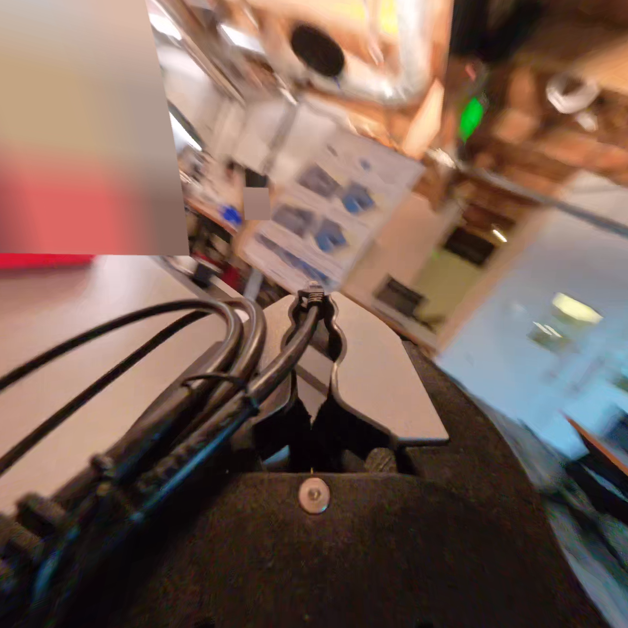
* **closer to viewer the surface at (462, 62) vs the blurred printed sheet seen at (326, 210):** The blurred printed sheet seen at (326, 210)
* **straight-line distance the surface at (80, 440) to the blurred printed sheet seen at (326, 210):** 0.63 meters
* **depth order the surface at (219, 439) vs the surface at (358, 71) - farther:** The surface at (358, 71)
